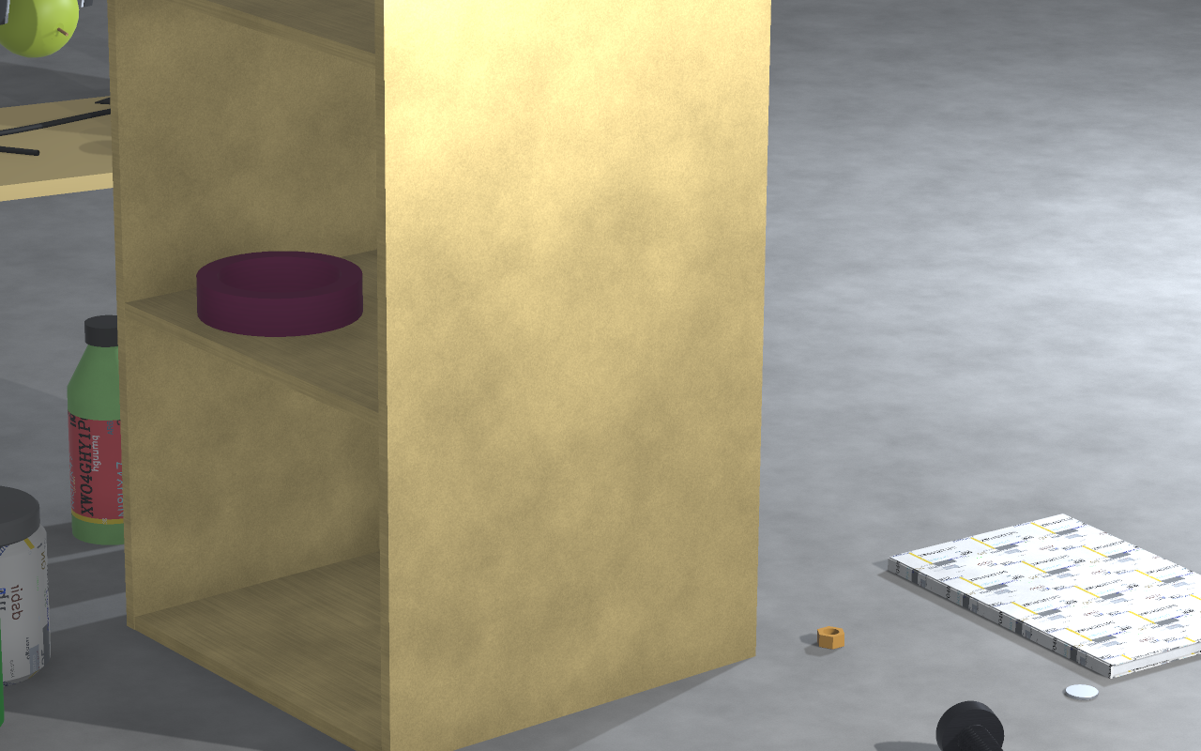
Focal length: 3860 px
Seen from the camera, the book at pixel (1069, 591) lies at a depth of 2.51 meters.
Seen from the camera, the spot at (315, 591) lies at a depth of 2.50 meters.
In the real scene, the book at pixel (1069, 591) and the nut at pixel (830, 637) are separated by 0.18 meters, point to point.
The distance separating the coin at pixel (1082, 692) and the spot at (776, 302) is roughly 0.82 meters.
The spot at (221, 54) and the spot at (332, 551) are 0.35 meters apart.
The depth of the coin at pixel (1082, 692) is 2.37 meters.
